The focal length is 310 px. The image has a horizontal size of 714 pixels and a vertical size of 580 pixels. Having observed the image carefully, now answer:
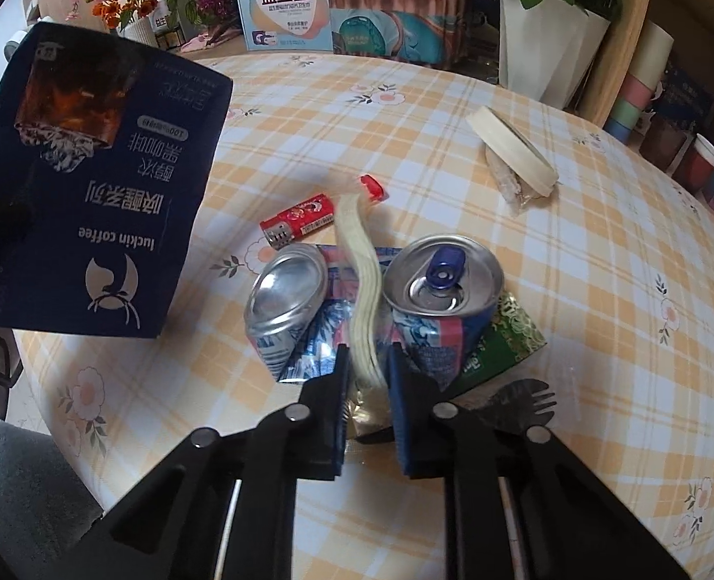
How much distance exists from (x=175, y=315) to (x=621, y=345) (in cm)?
29.1

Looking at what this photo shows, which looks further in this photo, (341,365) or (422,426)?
(341,365)

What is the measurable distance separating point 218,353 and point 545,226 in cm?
23.4

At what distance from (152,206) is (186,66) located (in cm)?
7.6

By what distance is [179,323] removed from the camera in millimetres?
164

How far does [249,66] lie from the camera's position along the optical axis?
37.1cm

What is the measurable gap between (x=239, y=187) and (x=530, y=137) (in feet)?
0.943

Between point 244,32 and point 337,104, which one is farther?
point 244,32

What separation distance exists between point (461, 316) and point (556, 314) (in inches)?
3.68

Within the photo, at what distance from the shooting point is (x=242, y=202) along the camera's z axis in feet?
0.686

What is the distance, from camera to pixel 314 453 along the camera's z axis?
0.069m

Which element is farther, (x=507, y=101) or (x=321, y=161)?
(x=507, y=101)

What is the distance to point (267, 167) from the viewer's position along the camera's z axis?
228 mm

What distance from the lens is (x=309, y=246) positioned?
155 millimetres

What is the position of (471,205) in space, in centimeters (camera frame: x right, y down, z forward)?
(8.2, -6.0, 20.3)

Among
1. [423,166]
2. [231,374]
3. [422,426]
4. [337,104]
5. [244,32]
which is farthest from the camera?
[244,32]

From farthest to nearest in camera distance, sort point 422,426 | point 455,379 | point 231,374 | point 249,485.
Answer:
1. point 231,374
2. point 455,379
3. point 422,426
4. point 249,485

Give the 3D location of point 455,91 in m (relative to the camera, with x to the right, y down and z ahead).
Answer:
(0.118, -0.240, 0.300)

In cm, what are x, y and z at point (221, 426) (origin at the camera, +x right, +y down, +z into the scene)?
(-7.0, 7.0, 13.5)

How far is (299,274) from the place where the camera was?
0.145 metres

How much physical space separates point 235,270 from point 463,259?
0.133 meters

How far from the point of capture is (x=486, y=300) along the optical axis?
118mm

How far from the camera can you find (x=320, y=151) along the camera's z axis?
236 mm
